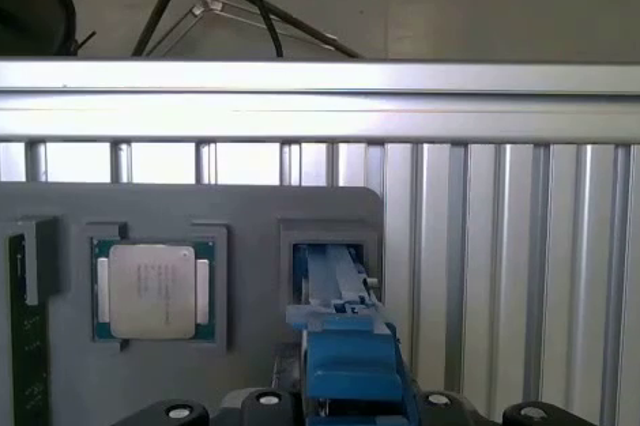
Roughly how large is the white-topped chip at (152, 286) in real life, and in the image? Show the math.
Physical size ≈ 4.1 cm
Edge pixels: (152, 244), (152, 338)
Size in pixels = 338 − 244 = 94 px
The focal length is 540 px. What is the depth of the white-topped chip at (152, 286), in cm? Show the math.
Depth = focal length × physical size ÷ size in pixels = 540 × 4.1 ÷ 94 = 23.6 cm
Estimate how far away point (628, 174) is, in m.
0.268
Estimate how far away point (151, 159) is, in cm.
25.4
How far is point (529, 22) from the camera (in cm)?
106.4
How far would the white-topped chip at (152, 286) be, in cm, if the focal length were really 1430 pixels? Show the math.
Depth = focal length × physical size ÷ size in pixels = 1430 × 4.1 ÷ 94 = 62.4 cm
